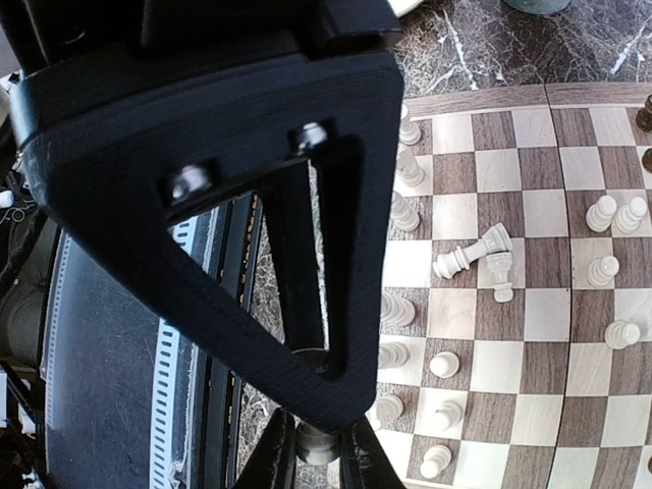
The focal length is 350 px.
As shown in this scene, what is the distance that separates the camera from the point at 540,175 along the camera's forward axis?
187 millimetres

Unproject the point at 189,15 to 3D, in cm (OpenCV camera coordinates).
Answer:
(-1.6, -3.0, 3.6)

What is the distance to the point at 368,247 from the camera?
68 millimetres

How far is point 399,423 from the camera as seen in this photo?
7.61 inches

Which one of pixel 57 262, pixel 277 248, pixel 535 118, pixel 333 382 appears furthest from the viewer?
pixel 57 262

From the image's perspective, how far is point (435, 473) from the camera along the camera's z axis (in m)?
0.151

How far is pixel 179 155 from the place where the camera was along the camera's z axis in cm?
4.3

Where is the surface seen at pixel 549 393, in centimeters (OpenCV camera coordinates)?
(13.1, 8.3, 15.5)

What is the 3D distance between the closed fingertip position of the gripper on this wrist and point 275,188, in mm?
69

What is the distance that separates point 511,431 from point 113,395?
0.436m

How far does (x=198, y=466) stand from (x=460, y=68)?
1.452ft

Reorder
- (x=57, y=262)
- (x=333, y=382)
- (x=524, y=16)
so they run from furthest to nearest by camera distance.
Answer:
1. (x=57, y=262)
2. (x=524, y=16)
3. (x=333, y=382)

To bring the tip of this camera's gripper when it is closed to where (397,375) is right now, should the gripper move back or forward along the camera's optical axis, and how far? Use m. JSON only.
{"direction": "forward", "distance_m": 0.109}

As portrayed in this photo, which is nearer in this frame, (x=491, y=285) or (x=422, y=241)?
(x=491, y=285)

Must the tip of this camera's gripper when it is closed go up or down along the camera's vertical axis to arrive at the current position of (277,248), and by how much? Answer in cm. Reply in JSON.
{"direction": "up", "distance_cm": 5.1}

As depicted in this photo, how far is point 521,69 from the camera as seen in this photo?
231 mm

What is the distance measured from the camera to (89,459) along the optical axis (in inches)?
14.78

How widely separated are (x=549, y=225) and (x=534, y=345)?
0.072 meters

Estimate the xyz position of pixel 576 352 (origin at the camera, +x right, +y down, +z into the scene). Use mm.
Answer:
(146, 60, 153)

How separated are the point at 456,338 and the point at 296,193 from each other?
0.146 m

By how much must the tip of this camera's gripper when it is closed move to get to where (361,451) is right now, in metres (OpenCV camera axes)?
(0.010, -0.006, -0.025)

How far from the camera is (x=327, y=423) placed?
7.2cm

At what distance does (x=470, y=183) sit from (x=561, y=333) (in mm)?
110

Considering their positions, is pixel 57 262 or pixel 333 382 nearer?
pixel 333 382

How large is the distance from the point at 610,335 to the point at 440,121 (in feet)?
0.591

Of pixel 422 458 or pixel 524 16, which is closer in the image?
pixel 422 458

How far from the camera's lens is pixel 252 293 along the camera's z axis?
0.998 feet
